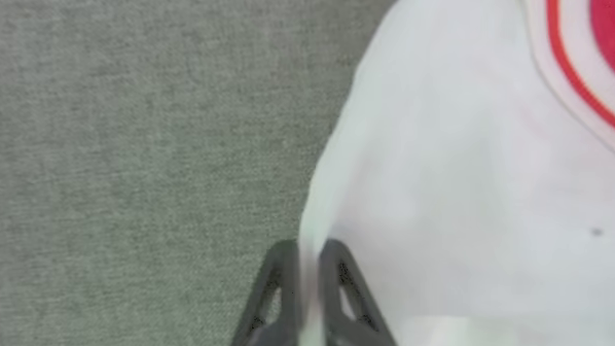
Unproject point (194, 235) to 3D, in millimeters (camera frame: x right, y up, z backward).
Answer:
(-33, -19, -151)

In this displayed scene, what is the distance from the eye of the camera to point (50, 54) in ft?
0.50

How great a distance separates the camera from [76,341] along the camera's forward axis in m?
0.16

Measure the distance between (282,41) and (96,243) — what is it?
82mm

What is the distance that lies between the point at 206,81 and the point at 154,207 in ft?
0.13

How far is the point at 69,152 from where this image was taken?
153 mm

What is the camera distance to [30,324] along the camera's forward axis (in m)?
0.16

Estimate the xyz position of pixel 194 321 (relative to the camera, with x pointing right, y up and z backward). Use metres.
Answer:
(-0.034, -0.045, -0.153)

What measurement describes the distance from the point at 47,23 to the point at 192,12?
0.148ft

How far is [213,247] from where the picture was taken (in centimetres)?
15.0

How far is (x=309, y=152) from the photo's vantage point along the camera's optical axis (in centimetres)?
14.6

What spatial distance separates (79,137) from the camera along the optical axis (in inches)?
6.01

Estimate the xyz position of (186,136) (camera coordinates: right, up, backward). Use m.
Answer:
(-0.035, 0.011, -0.149)

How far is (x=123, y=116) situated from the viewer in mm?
151

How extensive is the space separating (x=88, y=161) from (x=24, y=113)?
2.5 centimetres

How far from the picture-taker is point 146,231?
0.499ft

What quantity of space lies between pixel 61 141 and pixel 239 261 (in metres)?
0.07

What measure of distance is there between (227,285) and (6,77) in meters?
0.09
